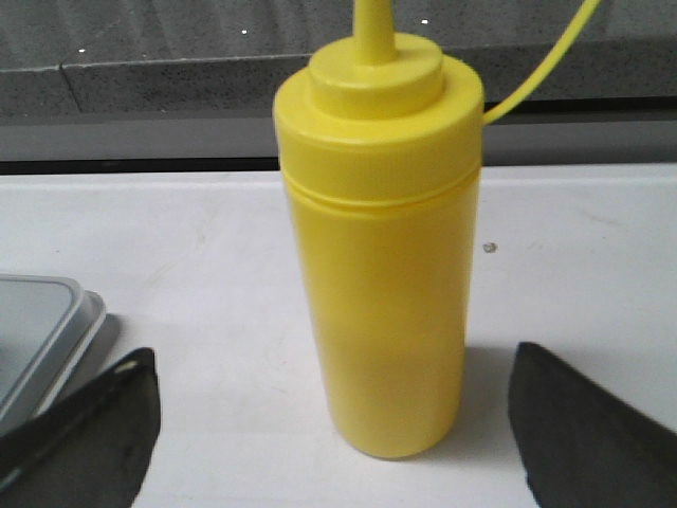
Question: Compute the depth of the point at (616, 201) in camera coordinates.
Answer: It's roughly 355 mm from the lens.

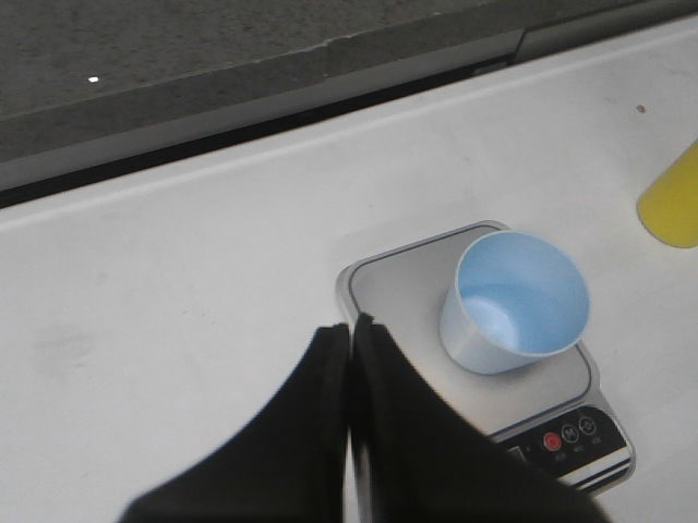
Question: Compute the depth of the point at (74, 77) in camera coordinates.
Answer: It's roughly 371 mm from the lens.

